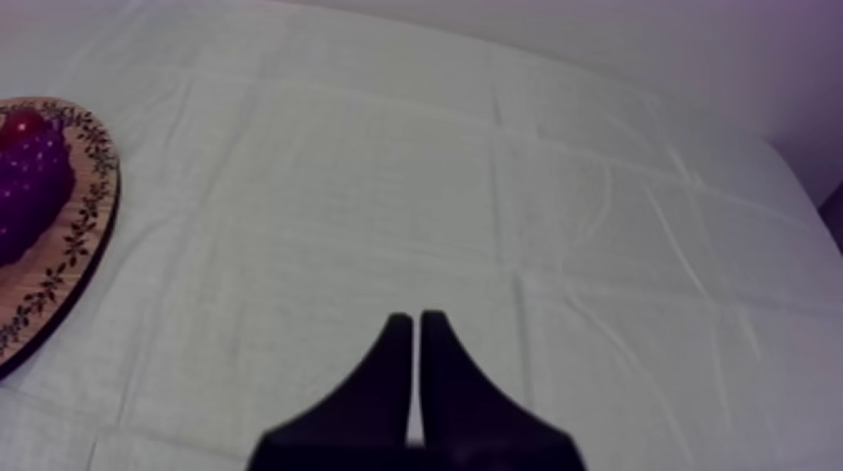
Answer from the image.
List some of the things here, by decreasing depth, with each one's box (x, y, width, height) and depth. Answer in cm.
- white tablecloth: [0, 0, 843, 471]; 38.7 cm
- purple grape bunch: [0, 120, 75, 146]; 25.3 cm
- round wooden board: [0, 98, 119, 280]; 24.0 cm

